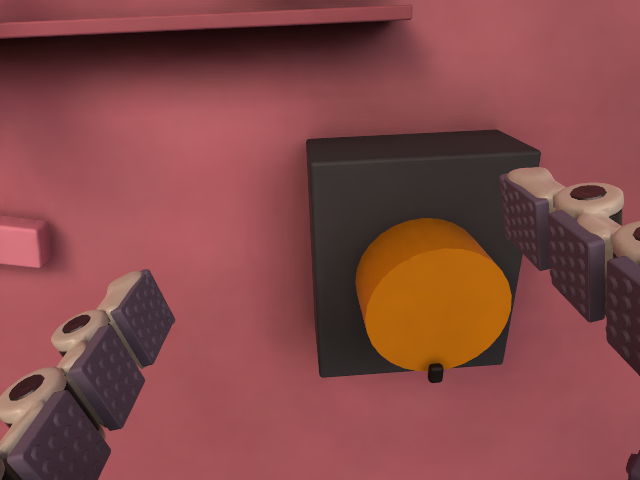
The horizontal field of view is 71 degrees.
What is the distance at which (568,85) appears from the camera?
248 mm

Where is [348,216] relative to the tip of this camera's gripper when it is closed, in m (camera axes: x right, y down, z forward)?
(0.012, -0.015, 0.069)

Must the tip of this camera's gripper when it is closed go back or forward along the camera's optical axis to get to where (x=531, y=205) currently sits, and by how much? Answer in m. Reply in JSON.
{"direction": "back", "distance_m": 0.030}

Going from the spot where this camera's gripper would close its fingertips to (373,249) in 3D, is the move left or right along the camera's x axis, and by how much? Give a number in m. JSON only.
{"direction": "right", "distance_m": 0.024}

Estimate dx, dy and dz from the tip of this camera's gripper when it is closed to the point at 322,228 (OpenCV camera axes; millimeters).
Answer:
(-1, -10, 71)

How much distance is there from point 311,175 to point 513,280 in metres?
0.12

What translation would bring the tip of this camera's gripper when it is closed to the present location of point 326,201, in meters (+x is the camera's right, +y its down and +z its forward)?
(0.001, -0.022, 0.065)

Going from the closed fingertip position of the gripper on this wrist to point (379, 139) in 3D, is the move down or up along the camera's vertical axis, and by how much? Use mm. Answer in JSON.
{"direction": "up", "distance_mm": 58}

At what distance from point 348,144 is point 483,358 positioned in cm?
14.8

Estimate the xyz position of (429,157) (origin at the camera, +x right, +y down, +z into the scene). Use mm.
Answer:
(51, -38, 209)

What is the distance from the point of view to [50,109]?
236 mm

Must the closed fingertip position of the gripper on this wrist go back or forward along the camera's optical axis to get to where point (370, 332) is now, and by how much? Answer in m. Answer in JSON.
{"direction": "forward", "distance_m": 0.059}

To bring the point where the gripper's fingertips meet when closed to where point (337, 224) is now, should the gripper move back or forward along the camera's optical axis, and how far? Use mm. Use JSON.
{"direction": "forward", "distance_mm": 71}

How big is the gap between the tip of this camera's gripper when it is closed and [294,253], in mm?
134

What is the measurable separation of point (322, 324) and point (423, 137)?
11.5 cm

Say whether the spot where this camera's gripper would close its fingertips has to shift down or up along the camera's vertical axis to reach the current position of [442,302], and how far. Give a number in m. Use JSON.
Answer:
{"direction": "down", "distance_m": 0.024}

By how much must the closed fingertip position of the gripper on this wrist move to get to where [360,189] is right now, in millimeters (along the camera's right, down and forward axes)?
(17, -28, 64)

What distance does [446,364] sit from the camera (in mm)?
220

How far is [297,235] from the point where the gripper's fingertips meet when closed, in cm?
12.8

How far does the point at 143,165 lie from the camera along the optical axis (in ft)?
0.83
